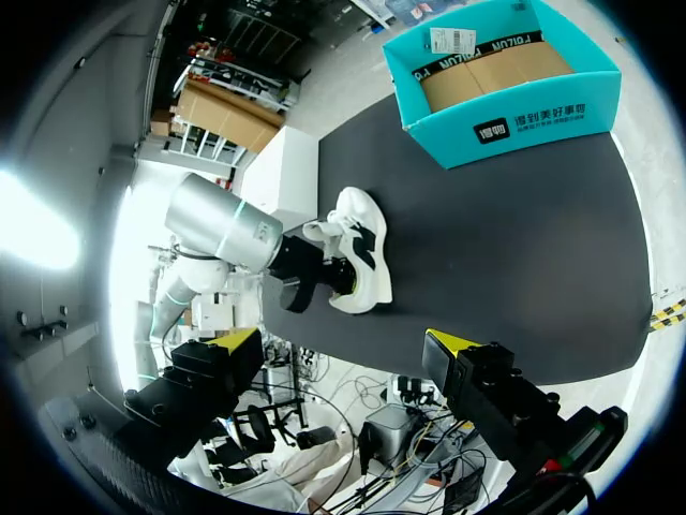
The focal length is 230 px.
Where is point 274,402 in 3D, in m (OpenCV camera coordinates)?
(-0.650, 1.393, 1.708)

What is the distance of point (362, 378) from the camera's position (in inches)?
56.02

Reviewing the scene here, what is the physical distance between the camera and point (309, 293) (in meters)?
0.35

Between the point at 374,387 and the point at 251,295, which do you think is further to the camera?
the point at 251,295

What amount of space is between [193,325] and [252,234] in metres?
4.38

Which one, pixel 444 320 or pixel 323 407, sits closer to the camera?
pixel 444 320

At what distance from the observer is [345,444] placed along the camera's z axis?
1229mm

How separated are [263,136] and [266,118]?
1.058ft

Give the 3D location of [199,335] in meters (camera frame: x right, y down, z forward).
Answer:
(-2.736, 1.552, 3.456)

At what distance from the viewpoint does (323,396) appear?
167.8 cm

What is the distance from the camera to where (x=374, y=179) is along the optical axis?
53.5 cm

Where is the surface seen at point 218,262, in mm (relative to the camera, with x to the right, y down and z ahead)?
(-212, 15, 338)

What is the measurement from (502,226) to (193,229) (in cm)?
47.9

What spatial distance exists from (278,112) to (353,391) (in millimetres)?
4026

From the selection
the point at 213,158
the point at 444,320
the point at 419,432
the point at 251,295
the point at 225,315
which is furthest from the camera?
the point at 213,158

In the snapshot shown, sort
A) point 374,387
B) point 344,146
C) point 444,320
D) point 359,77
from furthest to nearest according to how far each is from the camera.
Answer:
1. point 359,77
2. point 374,387
3. point 344,146
4. point 444,320

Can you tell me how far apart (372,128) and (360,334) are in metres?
0.54

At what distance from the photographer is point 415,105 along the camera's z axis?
344 millimetres

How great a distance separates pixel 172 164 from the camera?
3.72 metres

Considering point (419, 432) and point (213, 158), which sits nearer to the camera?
point (419, 432)

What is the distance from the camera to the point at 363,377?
4.640 ft

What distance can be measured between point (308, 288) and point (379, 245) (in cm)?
19.4

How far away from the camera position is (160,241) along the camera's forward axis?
11.451 ft
